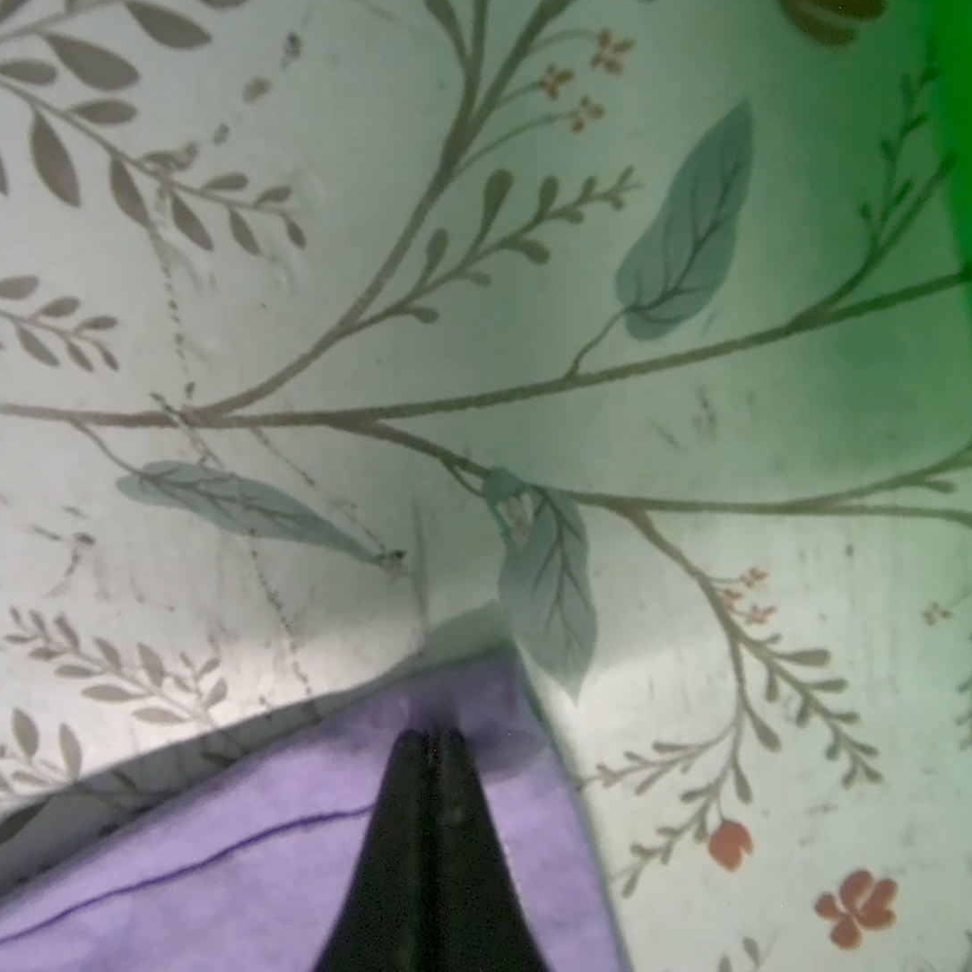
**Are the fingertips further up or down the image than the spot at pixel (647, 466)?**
Down

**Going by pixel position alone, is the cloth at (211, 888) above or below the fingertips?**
Below

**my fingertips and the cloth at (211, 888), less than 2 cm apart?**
Nope

